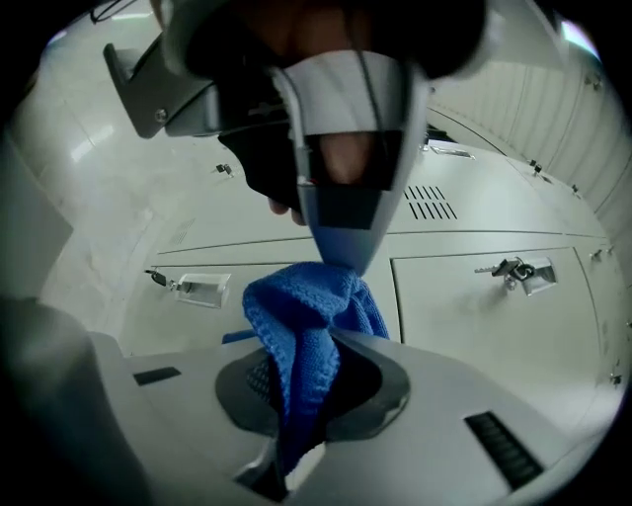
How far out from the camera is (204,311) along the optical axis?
145mm

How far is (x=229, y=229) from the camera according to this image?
21.0 cm

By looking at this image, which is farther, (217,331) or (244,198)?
(244,198)

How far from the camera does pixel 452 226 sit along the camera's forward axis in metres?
0.139

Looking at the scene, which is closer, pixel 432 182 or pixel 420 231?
pixel 420 231

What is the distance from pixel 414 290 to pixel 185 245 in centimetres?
34.7

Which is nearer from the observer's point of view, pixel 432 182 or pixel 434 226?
pixel 434 226

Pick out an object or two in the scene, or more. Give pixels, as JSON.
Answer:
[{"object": "blue cloth", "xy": [286, 322]}]

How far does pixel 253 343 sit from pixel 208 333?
11.3cm

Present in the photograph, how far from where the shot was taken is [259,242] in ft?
0.603

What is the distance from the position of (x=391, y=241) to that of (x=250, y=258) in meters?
0.161

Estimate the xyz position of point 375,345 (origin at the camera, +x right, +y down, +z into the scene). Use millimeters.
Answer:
(32, 51, 71)

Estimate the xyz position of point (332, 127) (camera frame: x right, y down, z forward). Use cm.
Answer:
(0.4, -3.0, 3.0)

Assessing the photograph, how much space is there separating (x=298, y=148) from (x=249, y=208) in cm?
22.3

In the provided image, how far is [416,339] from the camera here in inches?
3.75

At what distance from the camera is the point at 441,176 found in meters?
0.188

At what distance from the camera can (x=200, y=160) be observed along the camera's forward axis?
36.5 cm

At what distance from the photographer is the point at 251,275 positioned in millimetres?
158
